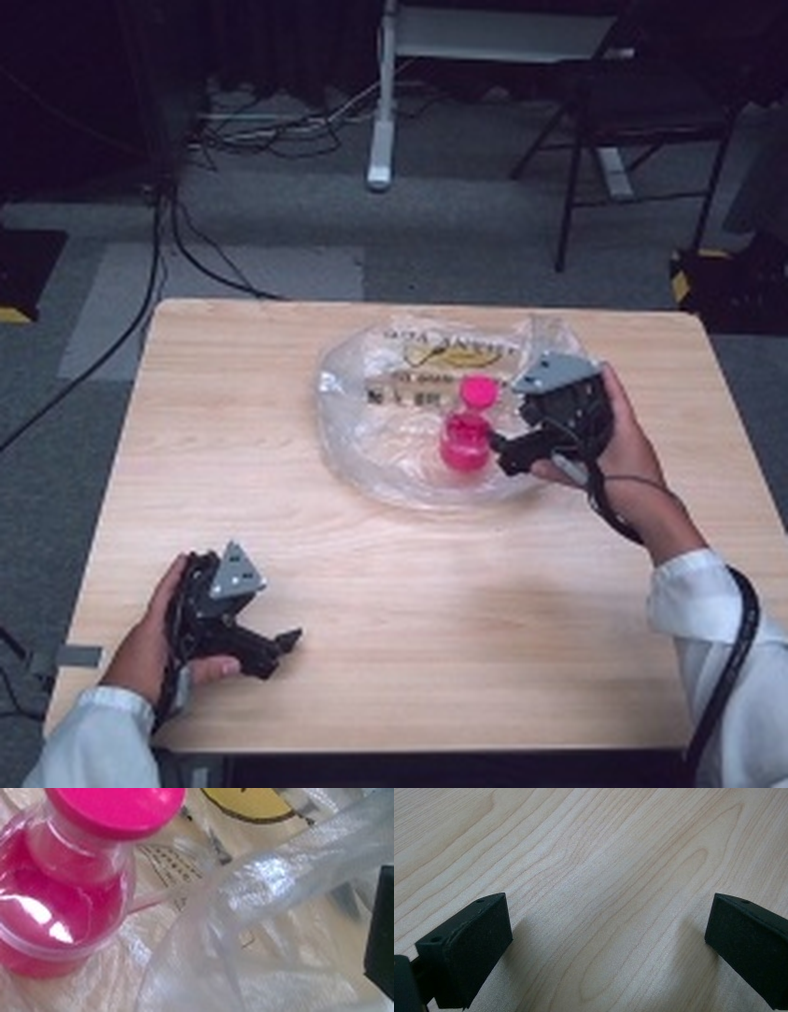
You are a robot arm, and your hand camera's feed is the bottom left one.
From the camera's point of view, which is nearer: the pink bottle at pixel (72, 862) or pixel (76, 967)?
The pink bottle at pixel (72, 862) sits closer.
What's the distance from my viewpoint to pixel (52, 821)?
It's about 13.1 centimeters away.
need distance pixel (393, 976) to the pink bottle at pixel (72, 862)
About 9.2 centimeters.
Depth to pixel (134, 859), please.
25.2 centimeters or so.
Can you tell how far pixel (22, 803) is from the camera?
Around 23.7 centimeters.
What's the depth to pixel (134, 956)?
23.6 centimeters or so.
